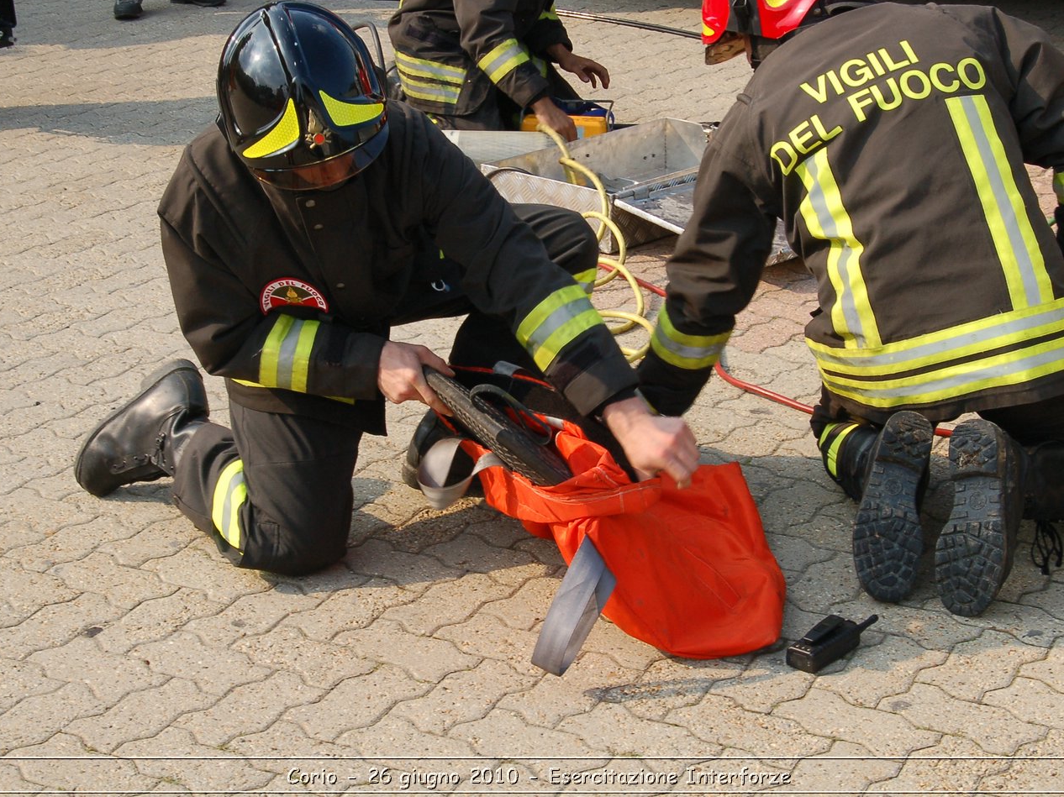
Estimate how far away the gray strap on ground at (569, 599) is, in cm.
270.9
